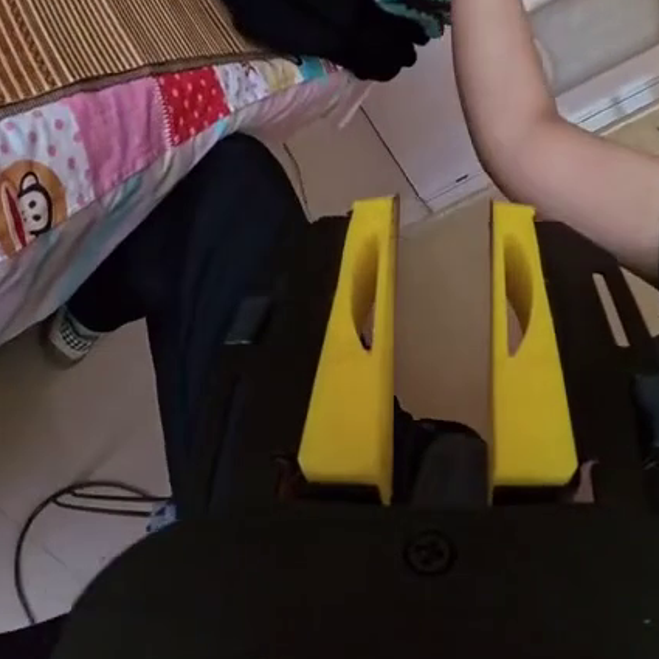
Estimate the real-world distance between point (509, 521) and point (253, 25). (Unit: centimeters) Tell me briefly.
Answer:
The estimated distance from point (253, 25) to point (509, 521) is 74.7 cm.
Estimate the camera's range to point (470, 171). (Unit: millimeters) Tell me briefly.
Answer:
Point (470, 171) appears at a camera distance of 2293 mm.
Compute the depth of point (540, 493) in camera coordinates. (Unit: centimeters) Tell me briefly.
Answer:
In camera coordinates, point (540, 493) has a depth of 6.4 cm.
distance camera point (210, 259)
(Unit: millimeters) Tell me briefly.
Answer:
The range from the camera to point (210, 259) is 439 mm.
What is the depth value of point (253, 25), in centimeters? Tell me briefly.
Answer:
The distance from the camera to point (253, 25) is 59.2 cm.
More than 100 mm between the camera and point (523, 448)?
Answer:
No.
